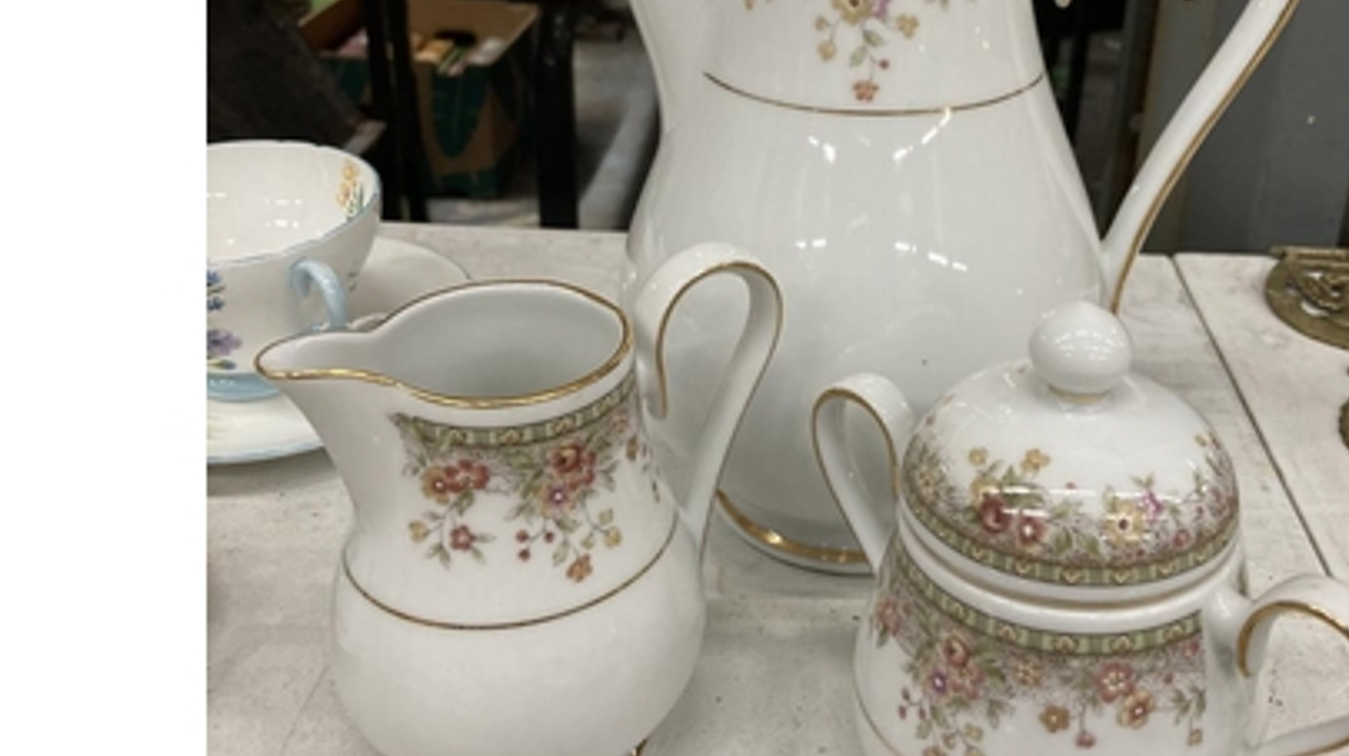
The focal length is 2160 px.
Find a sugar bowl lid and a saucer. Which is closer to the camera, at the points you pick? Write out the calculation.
Sugar bowl lid: pixel (1070, 467), depth ≈ 44.5 cm
Saucer: pixel (281, 411), depth ≈ 62.3 cm
Depths: 44.5 < 62.3
Answer: sugar bowl lid
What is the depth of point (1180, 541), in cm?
44.2
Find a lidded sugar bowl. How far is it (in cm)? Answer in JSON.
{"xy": [1067, 621], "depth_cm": 43.8}
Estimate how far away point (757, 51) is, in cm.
54.0
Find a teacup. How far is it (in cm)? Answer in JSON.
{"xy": [281, 248], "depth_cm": 70.3}
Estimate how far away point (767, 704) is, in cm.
52.9
